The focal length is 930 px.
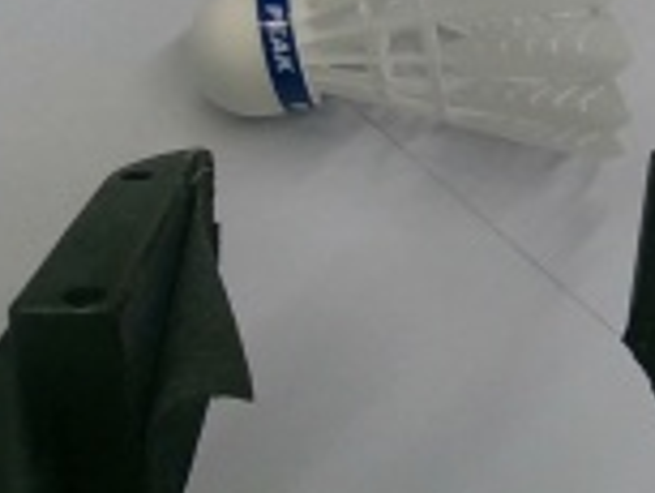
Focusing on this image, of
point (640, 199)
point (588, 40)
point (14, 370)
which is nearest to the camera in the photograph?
point (14, 370)

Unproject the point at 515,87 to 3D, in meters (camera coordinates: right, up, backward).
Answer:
(0.032, 0.027, -0.158)

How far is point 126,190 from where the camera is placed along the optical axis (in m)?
0.103

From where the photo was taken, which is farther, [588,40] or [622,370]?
[622,370]

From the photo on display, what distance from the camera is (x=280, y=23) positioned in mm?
168

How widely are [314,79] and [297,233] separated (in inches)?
1.18

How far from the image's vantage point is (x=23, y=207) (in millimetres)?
182

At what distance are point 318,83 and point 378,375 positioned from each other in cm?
5.6

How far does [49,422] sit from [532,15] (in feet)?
0.341

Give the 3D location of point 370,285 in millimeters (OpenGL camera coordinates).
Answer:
(9, -8, -181)

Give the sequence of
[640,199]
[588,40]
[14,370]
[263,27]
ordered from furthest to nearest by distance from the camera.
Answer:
1. [640,199]
2. [263,27]
3. [588,40]
4. [14,370]

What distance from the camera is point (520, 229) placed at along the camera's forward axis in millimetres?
187

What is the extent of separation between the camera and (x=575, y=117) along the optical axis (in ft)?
0.519

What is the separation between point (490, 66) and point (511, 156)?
0.128 feet

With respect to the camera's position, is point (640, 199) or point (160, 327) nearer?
point (160, 327)

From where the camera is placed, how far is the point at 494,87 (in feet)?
0.524

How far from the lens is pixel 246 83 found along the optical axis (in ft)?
0.576

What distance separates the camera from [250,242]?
18.2 centimetres

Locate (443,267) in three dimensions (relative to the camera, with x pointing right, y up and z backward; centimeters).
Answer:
(2.3, -0.4, -18.3)

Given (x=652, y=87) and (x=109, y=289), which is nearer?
(x=109, y=289)

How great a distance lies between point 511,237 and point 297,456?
6.1cm

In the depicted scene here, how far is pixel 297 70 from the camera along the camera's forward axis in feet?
0.559
